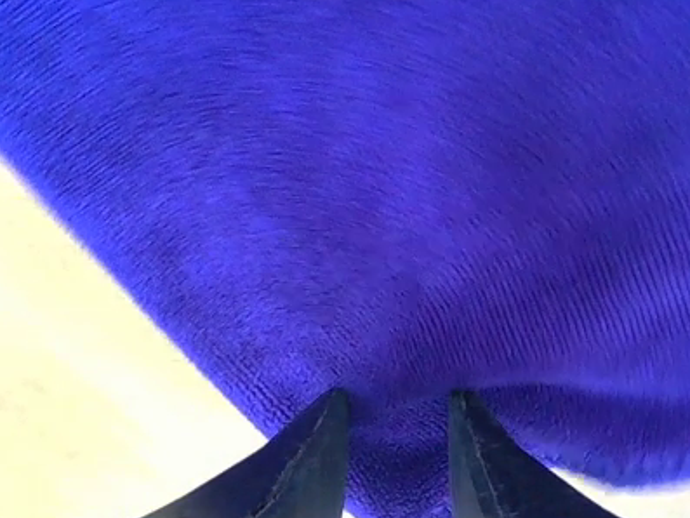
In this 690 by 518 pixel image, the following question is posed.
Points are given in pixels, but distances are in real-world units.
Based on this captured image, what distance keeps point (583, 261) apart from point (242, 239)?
0.06 m

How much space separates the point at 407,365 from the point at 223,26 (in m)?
0.07

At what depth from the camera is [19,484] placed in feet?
0.65

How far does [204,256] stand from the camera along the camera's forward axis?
0.13 m

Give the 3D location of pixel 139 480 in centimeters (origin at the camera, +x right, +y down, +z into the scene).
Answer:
(-5.5, 6.0, 18.7)

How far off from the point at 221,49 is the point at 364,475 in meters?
0.09

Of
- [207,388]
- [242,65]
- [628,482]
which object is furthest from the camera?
[207,388]

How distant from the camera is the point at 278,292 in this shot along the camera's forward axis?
13.5 centimetres

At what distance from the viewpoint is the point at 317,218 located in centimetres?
12.5

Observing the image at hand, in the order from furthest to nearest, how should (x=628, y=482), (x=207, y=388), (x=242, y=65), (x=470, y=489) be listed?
(x=207, y=388), (x=628, y=482), (x=242, y=65), (x=470, y=489)

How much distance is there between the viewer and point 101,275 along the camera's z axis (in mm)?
147

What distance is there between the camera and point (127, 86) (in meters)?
0.12

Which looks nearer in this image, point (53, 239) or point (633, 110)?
point (633, 110)

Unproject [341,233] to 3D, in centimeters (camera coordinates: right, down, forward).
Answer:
(0.0, -0.4, 12.5)

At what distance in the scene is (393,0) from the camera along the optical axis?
102 millimetres

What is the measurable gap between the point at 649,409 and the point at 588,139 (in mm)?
55

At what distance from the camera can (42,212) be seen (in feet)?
0.46

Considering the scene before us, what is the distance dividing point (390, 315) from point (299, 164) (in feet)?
0.11

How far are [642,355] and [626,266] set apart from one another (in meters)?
0.02

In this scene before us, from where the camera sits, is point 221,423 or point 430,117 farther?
point 221,423

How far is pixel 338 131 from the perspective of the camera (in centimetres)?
11.5

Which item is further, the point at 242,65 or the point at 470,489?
the point at 242,65

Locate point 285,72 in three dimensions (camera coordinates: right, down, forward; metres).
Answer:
(-0.009, -0.029, 0.112)
